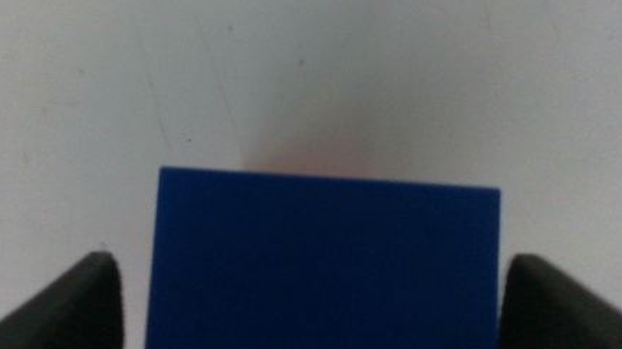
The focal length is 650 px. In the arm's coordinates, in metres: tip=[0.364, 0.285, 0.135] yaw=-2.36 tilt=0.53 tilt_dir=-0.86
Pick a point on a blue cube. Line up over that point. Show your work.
Blue cube: at (322, 286)
Going straight down, the gripper lands at: (302, 313)
Gap right in the image ≈ 0.002 m
Gap up in the image ≈ 0.005 m
Image right, in the arm's axes = (cos(yaw), sin(yaw)) = (cos(-2.36), sin(-2.36)) = (-0.710, -0.704)
Image up, in the arm's axes = (-sin(yaw), cos(yaw)) = (0.704, -0.710)
Move = gap right · image right + gap up · image up = 0.002 · (-0.710, -0.704) + 0.005 · (0.704, -0.710) = (0.002, -0.005) m
Goal = tip + move = (0.364, 0.285) + (0.002, -0.005) = (0.366, 0.280) m
Length of the move = √(0.002² + (-0.005)²) = 0.005 m
Lined up before the move (within 0.02 m)? 0.005 < 0.02, so yes
